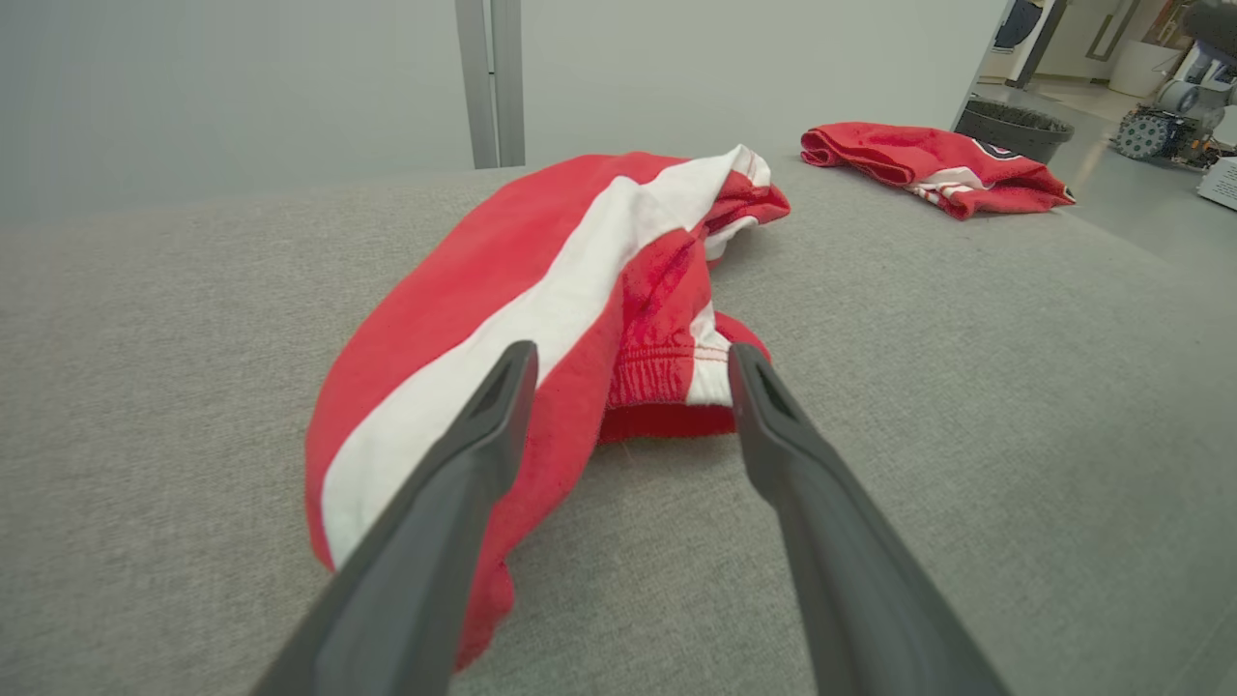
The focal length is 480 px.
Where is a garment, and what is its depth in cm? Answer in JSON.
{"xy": [960, 172], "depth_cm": 39.9}
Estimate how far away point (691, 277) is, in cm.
17.5
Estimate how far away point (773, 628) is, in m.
0.145
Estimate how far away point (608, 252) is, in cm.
15.5
